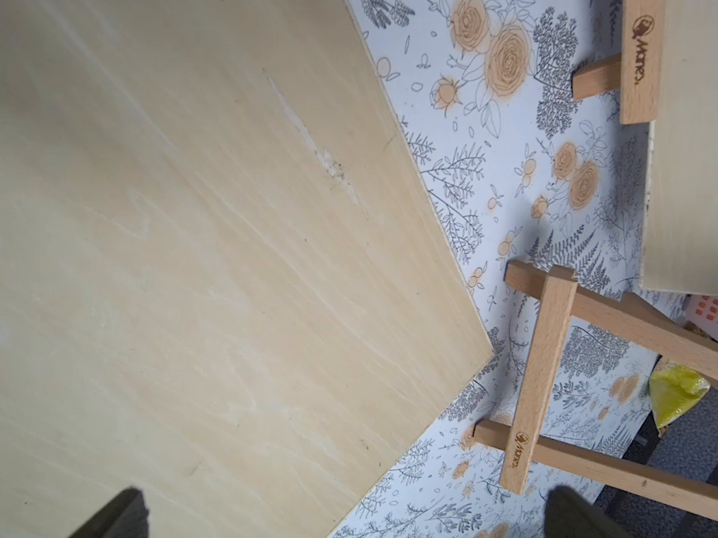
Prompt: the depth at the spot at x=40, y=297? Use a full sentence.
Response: From the lens, the spot at x=40, y=297 is about 6.7 inches away.

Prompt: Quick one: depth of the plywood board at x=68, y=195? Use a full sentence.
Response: The camera sees the plywood board at x=68, y=195 at a depth of 6.5 inches.

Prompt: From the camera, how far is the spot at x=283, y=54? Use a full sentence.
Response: The z-distance from the camera to the spot at x=283, y=54 is 7.6 inches.

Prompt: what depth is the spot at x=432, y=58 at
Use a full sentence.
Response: Along the camera's viewing axis, the spot at x=432, y=58 is 9.5 inches out.

